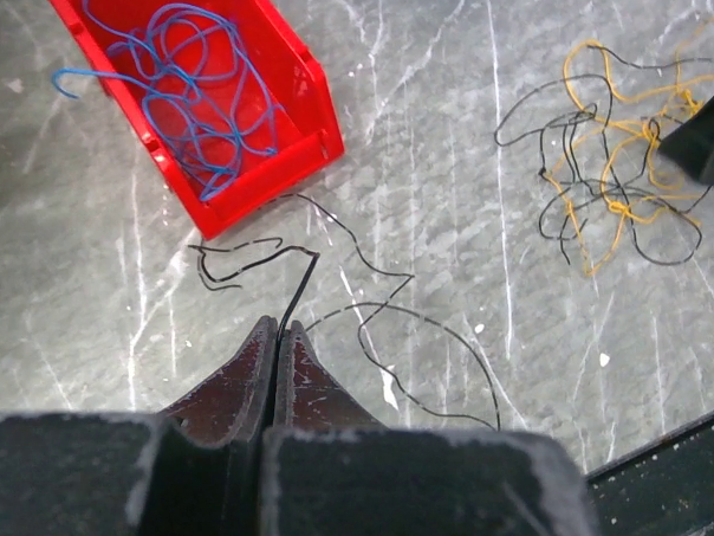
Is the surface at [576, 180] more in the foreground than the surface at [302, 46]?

No.

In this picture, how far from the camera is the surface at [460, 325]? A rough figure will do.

40 centimetres.

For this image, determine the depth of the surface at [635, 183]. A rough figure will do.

46 centimetres.

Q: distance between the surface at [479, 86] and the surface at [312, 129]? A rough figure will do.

16 centimetres.

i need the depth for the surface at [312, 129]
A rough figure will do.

37 centimetres.

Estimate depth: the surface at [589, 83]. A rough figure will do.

46 centimetres.

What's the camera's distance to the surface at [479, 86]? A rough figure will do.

44 centimetres.

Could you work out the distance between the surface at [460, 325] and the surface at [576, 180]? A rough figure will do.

16 centimetres.

